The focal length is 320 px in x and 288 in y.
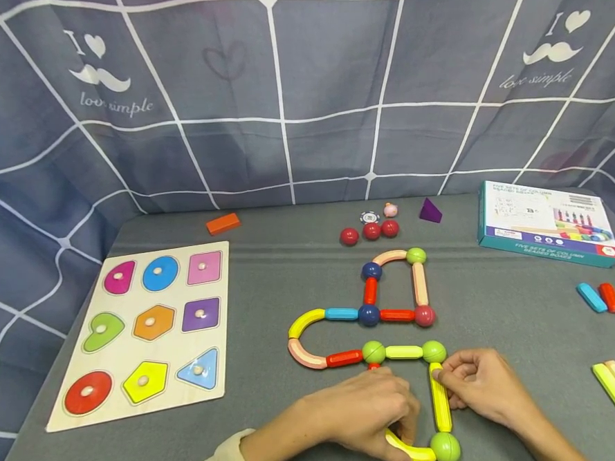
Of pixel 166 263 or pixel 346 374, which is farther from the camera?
pixel 166 263

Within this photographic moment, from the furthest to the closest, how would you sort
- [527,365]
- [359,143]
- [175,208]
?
[175,208]
[359,143]
[527,365]

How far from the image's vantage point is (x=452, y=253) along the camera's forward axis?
0.57 m

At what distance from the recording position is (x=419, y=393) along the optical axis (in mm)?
423

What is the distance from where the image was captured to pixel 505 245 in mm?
546

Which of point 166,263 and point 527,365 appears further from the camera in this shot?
point 166,263

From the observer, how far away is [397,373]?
44.1 cm

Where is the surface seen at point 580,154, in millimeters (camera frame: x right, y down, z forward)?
(534, -167, 571)

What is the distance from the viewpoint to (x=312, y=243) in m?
0.61

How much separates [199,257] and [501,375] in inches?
20.20

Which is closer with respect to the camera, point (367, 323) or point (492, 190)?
point (367, 323)

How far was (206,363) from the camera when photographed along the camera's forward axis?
478 mm

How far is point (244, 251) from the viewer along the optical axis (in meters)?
0.61

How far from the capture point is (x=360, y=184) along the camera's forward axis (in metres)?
0.65

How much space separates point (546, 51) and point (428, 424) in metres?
0.59

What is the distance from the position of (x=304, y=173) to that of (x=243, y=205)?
0.16 m

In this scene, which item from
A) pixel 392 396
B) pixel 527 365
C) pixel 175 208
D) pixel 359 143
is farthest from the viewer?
pixel 175 208

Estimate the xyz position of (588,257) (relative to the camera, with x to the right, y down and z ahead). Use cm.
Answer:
(48.8, 5.1, 50.7)

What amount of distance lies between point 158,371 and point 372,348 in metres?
0.31

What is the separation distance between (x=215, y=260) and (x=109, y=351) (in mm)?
207

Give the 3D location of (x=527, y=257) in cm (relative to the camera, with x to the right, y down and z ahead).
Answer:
(40.3, 5.4, 54.6)

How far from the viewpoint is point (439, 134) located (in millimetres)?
534

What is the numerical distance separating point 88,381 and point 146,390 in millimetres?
87
